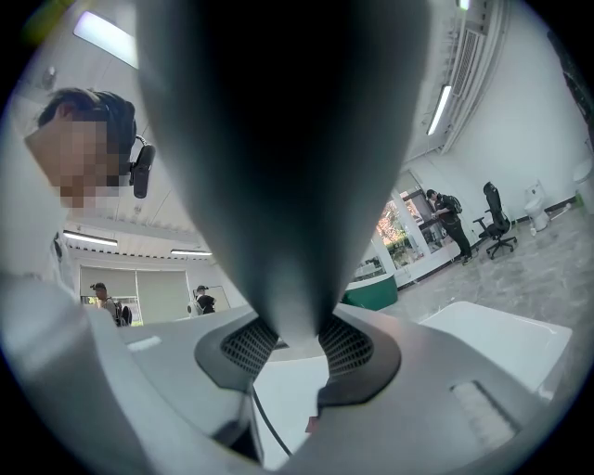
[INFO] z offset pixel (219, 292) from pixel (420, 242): 1.75 meters.
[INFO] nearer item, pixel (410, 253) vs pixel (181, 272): Pixel (410, 253).
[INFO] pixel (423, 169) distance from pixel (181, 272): 8.02 meters.
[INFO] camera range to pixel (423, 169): 2.73 meters.
